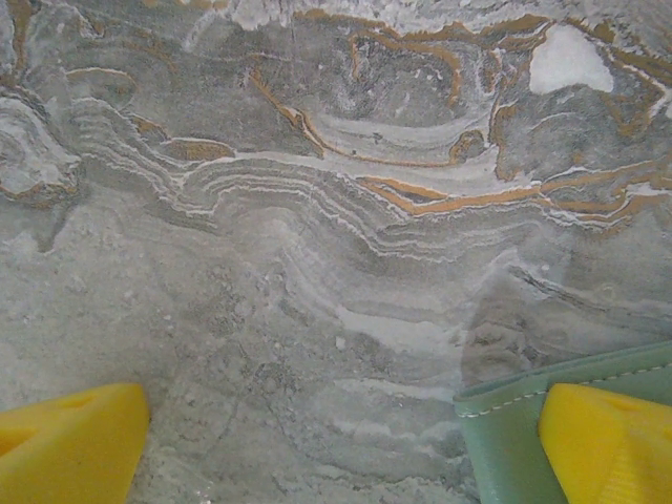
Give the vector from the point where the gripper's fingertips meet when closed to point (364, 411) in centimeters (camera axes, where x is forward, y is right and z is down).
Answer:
(0.5, 0.4, 0.3)

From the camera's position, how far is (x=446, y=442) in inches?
3.88

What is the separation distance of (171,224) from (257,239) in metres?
0.02

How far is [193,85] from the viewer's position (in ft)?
0.32

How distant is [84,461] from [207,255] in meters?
0.05

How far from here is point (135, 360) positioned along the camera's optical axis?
0.315 feet

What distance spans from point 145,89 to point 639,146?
0.403 feet

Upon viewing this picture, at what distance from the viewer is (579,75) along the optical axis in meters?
0.10

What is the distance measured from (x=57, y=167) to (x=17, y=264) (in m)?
0.02

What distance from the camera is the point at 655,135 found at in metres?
0.10

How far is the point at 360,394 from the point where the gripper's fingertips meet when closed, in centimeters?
0.6

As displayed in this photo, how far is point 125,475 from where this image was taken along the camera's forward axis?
85 mm

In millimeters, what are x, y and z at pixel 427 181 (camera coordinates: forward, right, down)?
(100, 21, -17)

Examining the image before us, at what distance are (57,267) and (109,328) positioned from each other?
1.9cm

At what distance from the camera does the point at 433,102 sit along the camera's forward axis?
101 mm

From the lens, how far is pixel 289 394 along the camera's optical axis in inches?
3.83

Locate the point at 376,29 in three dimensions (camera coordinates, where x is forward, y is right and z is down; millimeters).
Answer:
(101, 9, -55)

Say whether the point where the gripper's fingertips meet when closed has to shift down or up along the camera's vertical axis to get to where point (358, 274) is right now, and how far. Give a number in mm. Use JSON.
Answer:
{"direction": "up", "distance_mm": 30}

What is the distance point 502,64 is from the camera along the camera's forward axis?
0.334ft

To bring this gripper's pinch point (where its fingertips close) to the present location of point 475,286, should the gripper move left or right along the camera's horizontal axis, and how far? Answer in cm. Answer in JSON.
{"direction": "right", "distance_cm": 3.1}

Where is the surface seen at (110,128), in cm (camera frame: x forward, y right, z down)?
(9.7, -5.5, -3.0)

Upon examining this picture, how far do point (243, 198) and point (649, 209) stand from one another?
0.331ft
